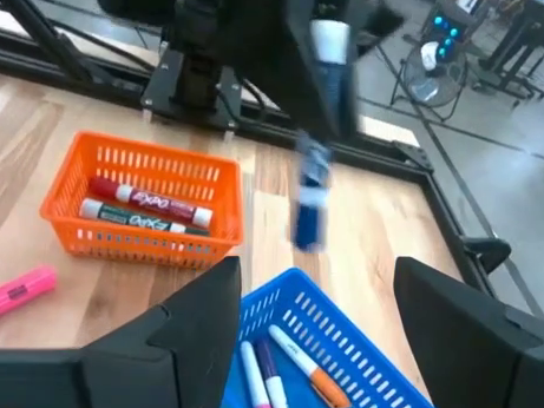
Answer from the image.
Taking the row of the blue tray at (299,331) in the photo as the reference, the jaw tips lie above it.
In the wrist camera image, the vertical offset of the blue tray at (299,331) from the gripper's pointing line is 16cm down.
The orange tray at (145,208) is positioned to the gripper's left.
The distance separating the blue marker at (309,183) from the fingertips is 8cm.
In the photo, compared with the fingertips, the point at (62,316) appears lower.
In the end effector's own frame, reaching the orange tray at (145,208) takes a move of 14cm left, 8cm down and 25cm forward.
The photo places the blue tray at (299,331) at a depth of 32cm.
